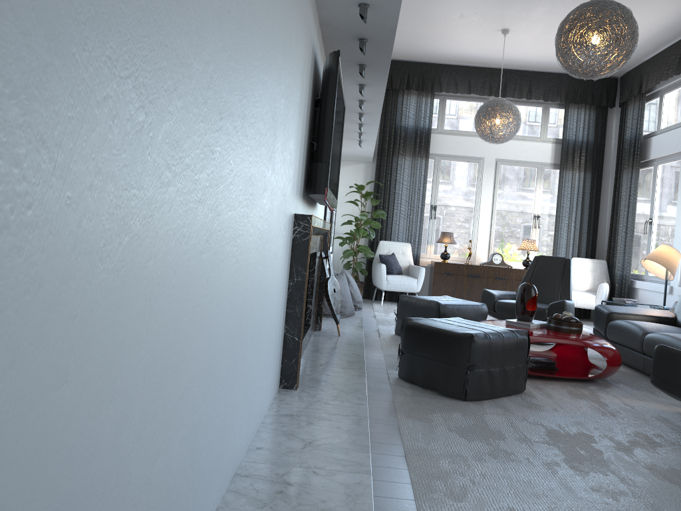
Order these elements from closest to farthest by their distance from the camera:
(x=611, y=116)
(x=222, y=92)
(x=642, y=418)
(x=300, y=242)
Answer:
1. (x=222, y=92)
2. (x=300, y=242)
3. (x=642, y=418)
4. (x=611, y=116)

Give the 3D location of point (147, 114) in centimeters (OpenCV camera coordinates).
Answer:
(-25, -15, 76)

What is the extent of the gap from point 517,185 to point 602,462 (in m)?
6.10

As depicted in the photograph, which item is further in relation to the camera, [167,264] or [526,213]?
[526,213]

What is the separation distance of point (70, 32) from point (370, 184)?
7.67 metres

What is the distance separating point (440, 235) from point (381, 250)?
0.81 m

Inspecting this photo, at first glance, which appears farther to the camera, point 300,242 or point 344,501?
point 300,242

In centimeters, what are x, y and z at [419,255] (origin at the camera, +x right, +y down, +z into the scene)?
(107, 32, 802)

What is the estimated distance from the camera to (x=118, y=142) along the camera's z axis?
26.8 inches

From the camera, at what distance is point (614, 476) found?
2.28 m

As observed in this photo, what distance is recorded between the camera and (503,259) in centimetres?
772

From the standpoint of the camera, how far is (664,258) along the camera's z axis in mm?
5437

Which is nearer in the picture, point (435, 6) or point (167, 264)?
point (167, 264)

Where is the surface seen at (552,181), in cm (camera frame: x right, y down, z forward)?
(292, -69, 814)

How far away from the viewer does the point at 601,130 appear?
802 centimetres

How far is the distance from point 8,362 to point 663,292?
7.15 meters

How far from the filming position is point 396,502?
1.90 metres

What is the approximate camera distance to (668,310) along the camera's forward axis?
5166mm

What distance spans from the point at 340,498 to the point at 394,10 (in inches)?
81.8

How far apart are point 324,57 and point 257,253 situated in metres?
2.07

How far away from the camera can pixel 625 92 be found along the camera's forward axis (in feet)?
25.0

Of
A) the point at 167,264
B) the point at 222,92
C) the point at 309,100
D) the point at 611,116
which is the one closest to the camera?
the point at 167,264

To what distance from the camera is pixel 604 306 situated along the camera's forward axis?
16.8 ft
